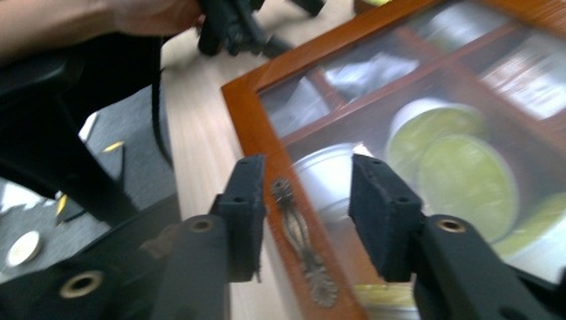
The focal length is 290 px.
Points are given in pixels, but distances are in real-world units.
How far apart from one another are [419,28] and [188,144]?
21.6cm

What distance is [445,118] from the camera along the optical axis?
0.154m

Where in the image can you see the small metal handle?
(301, 240)

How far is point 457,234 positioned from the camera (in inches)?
2.63

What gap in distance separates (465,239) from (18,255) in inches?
71.36

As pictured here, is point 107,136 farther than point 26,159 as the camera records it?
Yes

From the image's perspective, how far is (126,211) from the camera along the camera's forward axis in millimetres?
462

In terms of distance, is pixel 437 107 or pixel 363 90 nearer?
pixel 437 107

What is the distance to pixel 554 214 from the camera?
11.2cm

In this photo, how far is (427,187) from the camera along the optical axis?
0.145 metres

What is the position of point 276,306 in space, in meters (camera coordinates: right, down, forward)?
(-0.003, 0.088, 0.175)

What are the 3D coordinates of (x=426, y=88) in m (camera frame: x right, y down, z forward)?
(0.084, -0.042, 0.168)

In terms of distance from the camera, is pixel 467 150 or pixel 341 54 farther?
pixel 341 54

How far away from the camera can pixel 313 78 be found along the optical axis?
0.199 m

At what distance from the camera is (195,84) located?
0.335 metres

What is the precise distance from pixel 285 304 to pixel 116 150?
1.659 metres

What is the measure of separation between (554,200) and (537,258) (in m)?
0.040

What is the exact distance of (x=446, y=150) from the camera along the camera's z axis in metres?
0.147
